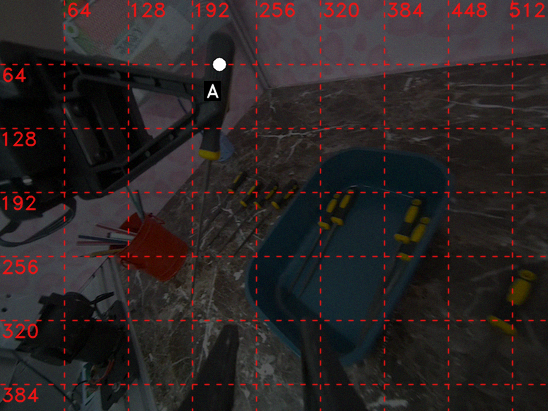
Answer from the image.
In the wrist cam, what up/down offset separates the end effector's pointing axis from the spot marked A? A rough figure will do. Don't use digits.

ninety-six millimetres up

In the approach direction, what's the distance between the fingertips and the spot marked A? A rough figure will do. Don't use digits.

eighty-seven millimetres

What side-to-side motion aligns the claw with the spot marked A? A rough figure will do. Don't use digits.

thirty millimetres left

